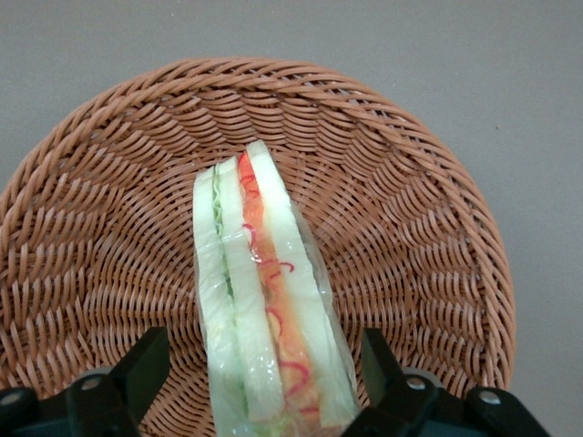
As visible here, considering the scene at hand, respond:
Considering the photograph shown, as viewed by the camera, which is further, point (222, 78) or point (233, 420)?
point (222, 78)

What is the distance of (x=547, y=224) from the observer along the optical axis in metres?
0.239

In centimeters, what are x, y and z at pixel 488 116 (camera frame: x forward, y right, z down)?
(23.3, 12.9, -7.1)

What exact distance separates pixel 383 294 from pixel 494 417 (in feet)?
0.455

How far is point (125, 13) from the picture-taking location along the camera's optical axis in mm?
227

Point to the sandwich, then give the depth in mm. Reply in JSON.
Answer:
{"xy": [265, 309], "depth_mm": 135}

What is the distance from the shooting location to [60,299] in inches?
8.69

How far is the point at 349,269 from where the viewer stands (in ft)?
0.746

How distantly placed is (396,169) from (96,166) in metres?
0.169

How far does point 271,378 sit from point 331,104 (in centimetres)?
13.1

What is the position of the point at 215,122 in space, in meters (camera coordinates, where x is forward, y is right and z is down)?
(0.204, -0.046, -0.058)

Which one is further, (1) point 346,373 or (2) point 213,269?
(2) point 213,269

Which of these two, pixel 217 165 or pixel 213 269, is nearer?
pixel 213 269

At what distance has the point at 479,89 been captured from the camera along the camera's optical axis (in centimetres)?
23.2

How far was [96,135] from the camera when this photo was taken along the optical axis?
0.186 m

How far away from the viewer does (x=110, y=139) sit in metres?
0.191

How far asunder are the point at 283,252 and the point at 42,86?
0.207 metres

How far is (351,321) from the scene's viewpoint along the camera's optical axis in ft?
0.752
